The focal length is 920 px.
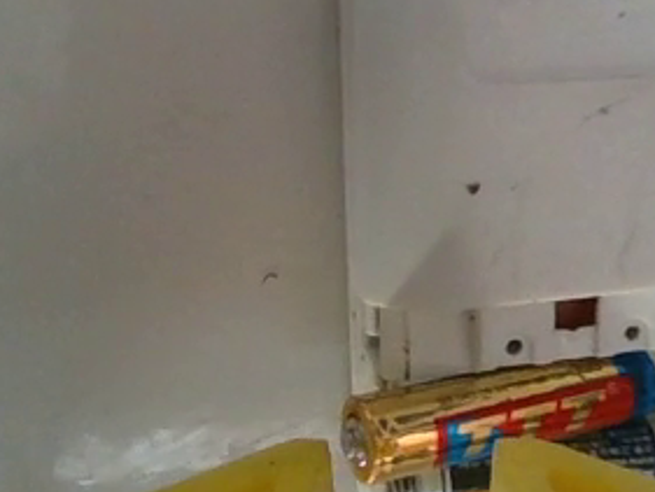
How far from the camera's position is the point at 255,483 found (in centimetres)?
8.4

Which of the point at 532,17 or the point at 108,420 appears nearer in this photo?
the point at 532,17

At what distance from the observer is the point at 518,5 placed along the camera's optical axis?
0.10 meters

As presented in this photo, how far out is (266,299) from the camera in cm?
12.0

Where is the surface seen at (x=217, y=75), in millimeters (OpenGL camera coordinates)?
(-13, 21, -111)

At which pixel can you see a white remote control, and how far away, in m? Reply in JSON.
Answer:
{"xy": [560, 5], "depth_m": 0.097}

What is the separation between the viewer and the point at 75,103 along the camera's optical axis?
10.9cm

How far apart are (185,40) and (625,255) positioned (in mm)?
59

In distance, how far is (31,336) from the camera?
117mm

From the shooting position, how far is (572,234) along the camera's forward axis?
0.11 m

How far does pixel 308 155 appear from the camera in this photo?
11.6 cm

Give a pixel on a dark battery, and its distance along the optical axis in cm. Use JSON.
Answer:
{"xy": [639, 448], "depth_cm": 12.0}

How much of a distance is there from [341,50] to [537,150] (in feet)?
0.09

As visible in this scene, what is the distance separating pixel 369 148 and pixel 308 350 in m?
0.03

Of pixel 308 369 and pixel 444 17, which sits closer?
pixel 444 17

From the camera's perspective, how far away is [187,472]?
0.13m

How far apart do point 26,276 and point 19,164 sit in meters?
0.01

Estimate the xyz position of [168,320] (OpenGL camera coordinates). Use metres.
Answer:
(-0.020, -0.009, -0.119)
